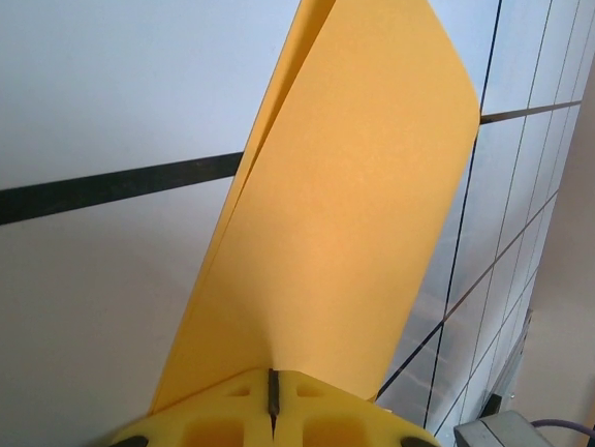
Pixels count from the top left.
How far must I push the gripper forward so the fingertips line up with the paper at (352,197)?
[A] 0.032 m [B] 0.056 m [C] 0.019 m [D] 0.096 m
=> [A] 0.032 m
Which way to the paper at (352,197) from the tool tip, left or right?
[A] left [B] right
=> [B] right
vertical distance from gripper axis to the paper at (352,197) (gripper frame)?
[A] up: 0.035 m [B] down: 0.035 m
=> [A] up: 0.035 m
